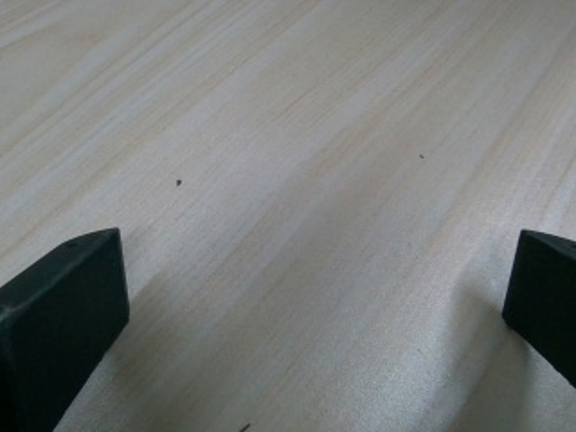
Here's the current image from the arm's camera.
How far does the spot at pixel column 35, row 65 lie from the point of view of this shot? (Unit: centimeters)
Its depth is about 13.8cm.
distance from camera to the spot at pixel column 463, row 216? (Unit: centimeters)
I'd estimate 11.3cm.
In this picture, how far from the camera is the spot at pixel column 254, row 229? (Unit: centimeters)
11.0cm from the camera.
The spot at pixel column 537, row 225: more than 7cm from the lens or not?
Yes
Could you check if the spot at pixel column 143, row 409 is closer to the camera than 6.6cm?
No
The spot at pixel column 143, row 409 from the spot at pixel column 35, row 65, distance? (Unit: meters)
About 0.124m, straight-line.
